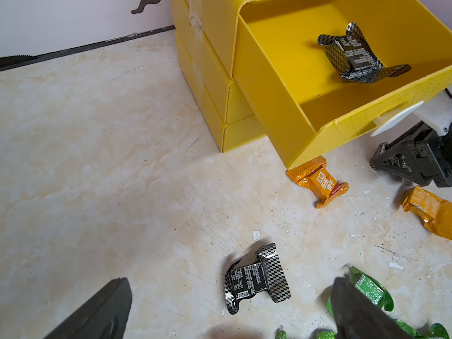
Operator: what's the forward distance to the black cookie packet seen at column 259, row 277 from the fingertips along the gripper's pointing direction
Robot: 12.6 cm.
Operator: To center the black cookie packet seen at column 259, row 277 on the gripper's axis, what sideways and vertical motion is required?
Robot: Right 4.2 cm, down 15.3 cm.
